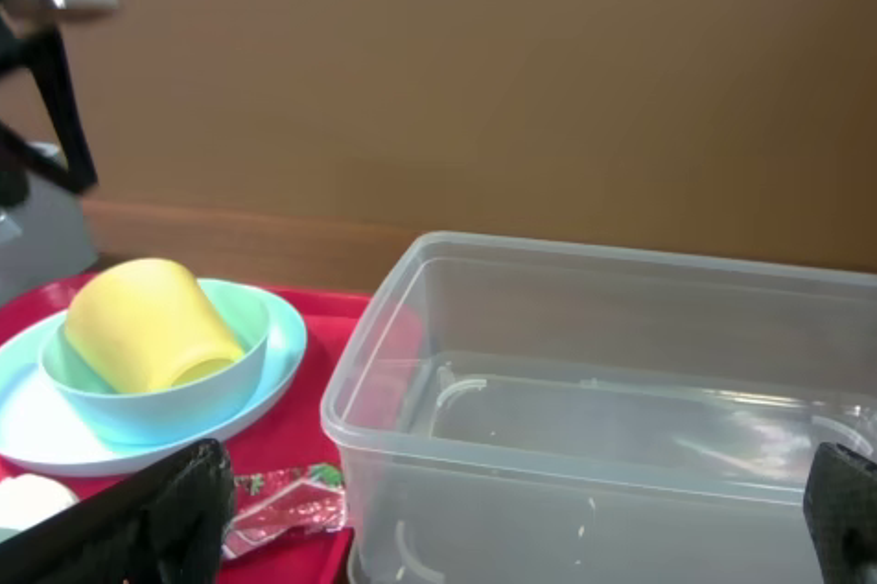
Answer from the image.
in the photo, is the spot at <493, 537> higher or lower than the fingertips Lower
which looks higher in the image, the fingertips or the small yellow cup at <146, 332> The small yellow cup at <146, 332>
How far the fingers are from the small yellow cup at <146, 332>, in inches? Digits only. 12.2
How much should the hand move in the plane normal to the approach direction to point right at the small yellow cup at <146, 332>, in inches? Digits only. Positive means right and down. [-8.2, 4.2]
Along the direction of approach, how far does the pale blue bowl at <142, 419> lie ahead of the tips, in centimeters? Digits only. 17.6
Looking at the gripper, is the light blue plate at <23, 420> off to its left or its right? left
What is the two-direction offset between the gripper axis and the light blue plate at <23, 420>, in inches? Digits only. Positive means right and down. [-11.0, 6.0]
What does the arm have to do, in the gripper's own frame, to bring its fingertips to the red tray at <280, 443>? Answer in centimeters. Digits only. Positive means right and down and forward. [-13.6, 16.7, 18.7]
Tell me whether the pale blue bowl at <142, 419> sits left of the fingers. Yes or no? Yes
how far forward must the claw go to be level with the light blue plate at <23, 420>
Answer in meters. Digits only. 0.187
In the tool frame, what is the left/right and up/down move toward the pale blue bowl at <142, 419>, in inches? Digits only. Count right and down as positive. [-7.9, 5.6]
